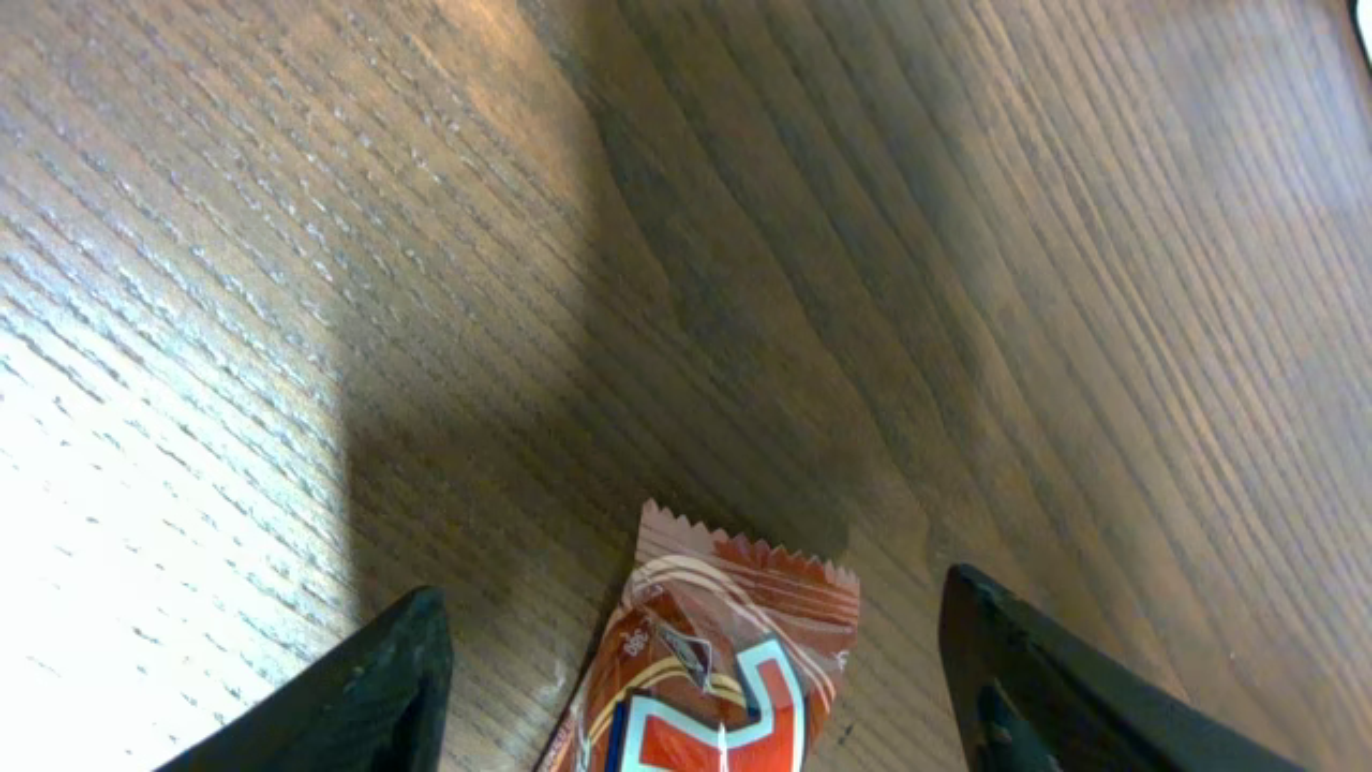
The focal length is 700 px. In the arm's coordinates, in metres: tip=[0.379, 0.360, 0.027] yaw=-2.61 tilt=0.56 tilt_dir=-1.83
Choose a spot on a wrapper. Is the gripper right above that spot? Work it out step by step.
Wrapper: at (708, 689)
Spot straight below the gripper: (604, 569)
Offset right in the picture ≈ 0.008 m
Offset up in the picture ≈ -0.012 m
Picture right, in the arm's axes = (cos(yaw), sin(yaw)) = (cos(-2.61), sin(-2.61)) = (-0.862, -0.507)
Picture up, in the arm's axes = (-sin(yaw), cos(yaw)) = (0.507, -0.862)
Move = offset right × picture right + offset up × picture up = 0.008 × (-0.862, -0.507) + (-0.012) × (0.507, -0.862) = (-0.013, 0.006) m
New position = tip + move = (0.379, 0.360) + (-0.013, 0.006) = (0.366, 0.366) m
Distance to move = √((-0.013)² + 0.006²) = 0.014 m
Lined up (within 0.02 m)? 0.014 < 0.02, so yes
